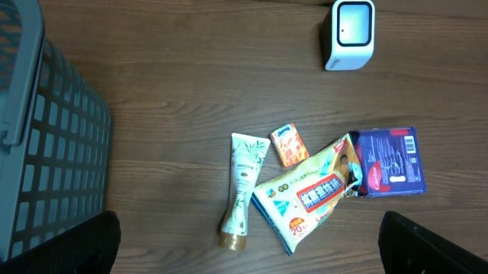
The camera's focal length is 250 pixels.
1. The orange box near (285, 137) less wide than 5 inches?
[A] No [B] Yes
B
